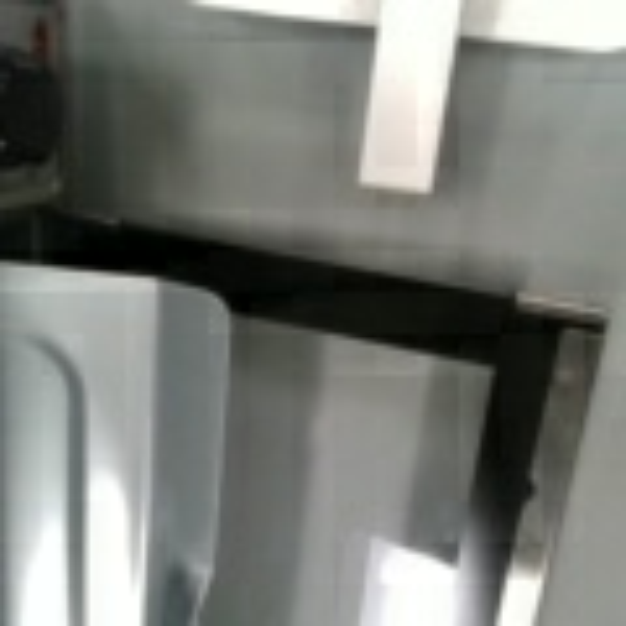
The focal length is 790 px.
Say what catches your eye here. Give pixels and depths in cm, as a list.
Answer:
- black-framed door [503,393]: 24.9 cm

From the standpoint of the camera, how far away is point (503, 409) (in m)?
0.250

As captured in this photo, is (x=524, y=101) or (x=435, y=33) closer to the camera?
(x=435, y=33)

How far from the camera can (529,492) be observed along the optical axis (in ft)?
0.831

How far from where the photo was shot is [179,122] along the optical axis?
0.293 metres

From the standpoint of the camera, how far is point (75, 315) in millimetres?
234

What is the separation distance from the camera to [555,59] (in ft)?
0.860

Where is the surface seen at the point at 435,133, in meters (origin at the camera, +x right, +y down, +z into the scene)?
(0.025, -0.052, 0.203)

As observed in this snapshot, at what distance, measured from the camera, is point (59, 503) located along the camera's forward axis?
0.840 feet

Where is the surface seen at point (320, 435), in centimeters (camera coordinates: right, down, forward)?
(-0.7, 4.0, 32.2)

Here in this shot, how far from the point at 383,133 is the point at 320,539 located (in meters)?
0.193

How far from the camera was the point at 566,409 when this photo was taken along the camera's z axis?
0.796ft

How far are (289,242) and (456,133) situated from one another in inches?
2.85

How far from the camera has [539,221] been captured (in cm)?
27.9

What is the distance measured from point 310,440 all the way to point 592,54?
17.6cm

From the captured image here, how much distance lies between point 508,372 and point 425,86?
0.305ft

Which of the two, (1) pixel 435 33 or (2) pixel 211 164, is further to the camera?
(2) pixel 211 164
